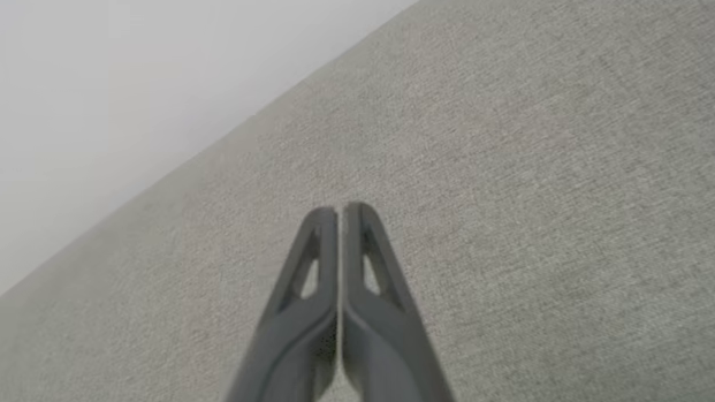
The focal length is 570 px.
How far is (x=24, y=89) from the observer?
526mm

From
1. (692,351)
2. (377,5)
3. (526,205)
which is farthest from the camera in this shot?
(377,5)

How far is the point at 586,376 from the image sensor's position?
0.619 feet

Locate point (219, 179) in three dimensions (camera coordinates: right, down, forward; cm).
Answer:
(-10.3, -1.6, 42.0)

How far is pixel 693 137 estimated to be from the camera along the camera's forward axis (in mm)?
204

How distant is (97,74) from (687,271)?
20.52 inches

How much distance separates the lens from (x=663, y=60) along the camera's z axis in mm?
230

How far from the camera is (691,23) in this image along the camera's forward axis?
23.2cm

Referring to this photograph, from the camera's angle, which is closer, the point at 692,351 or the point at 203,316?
the point at 692,351

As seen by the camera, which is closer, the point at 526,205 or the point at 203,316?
the point at 526,205

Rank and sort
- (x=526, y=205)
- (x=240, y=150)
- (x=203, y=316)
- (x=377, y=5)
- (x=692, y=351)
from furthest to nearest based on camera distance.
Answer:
1. (x=377, y=5)
2. (x=240, y=150)
3. (x=203, y=316)
4. (x=526, y=205)
5. (x=692, y=351)

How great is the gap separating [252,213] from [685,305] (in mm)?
242

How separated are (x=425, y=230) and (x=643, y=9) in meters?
0.142

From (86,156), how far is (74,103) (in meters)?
0.060

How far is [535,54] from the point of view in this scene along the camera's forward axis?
0.913ft

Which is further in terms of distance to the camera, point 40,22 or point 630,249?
point 40,22

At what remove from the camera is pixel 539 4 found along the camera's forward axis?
0.306m

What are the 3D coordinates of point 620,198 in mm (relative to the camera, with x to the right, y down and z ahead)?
(95, -1, 210)

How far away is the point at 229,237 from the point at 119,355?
10.0 cm

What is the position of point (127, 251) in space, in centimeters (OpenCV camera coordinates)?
(-18.2, 4.0, 44.8)

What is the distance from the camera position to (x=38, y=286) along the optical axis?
55.1cm

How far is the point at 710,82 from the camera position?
211 millimetres

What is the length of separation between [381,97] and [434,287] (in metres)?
0.146
